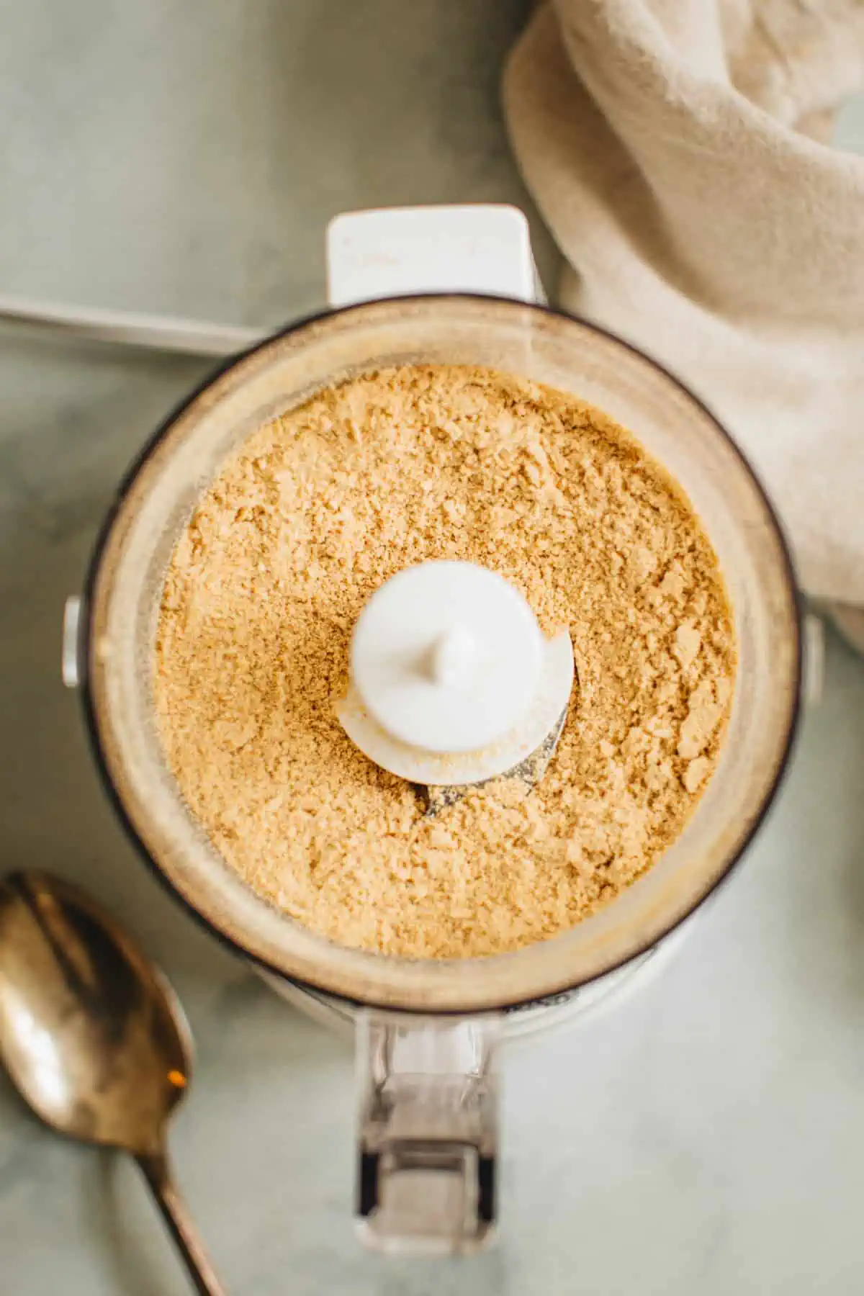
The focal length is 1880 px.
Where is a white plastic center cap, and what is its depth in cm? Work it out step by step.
Pixel: (447, 656)
Edge pixels: (367, 603), (528, 709)
Apparent size = sqrt((528 - 367)^2 + (709 - 603)^2) = 193 px
Real size ≈ 5.0 cm
Depth = focal length * real size / apparent size = 1880 * 5.0 / 193 = 48.7 cm
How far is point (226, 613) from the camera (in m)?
0.519
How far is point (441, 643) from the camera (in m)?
0.479
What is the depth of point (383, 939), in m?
0.506
